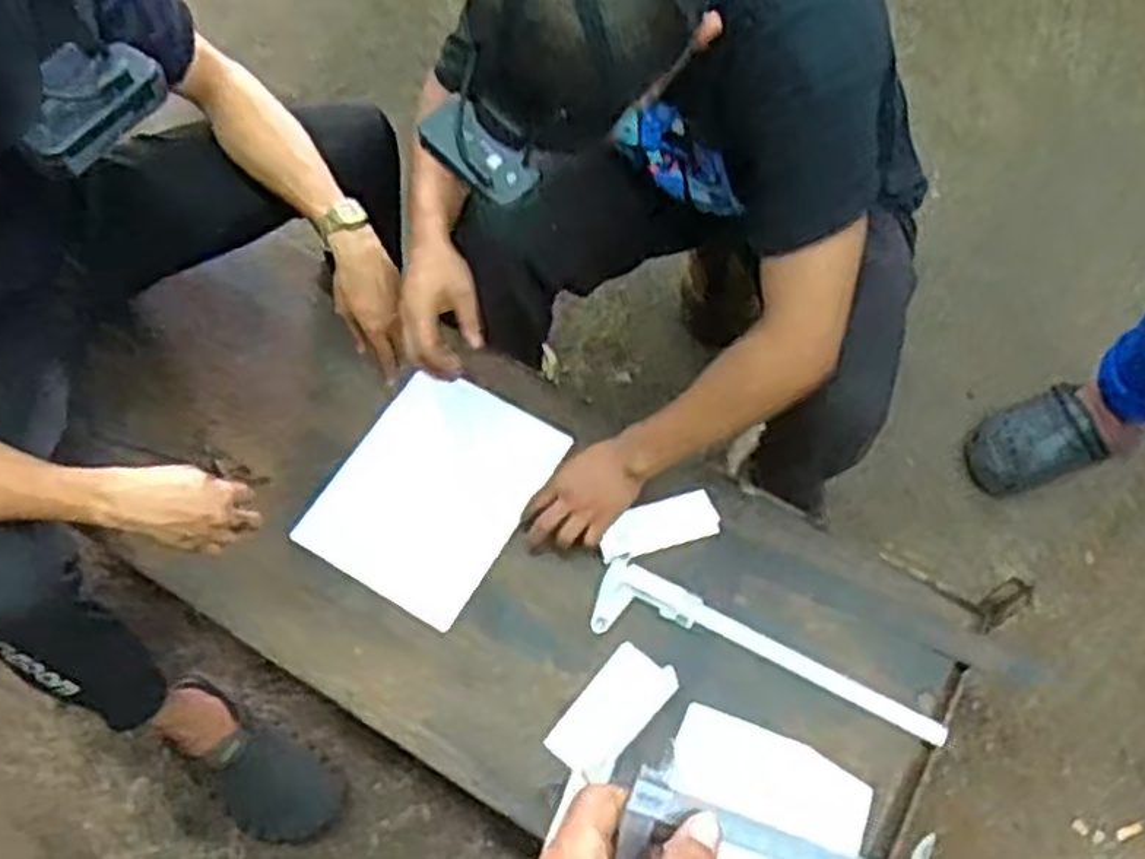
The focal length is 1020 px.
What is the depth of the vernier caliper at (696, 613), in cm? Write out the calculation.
Endpoints: (592, 608), (944, 726)
Physical size ≈ 40.1 cm
Size in the image = √((944 − 592)² + (726 − 608)²) = 371 px
Depth = focal length × physical size ÷ size in the image = 1020 × 40.1 ÷ 371 = 110.2 cm
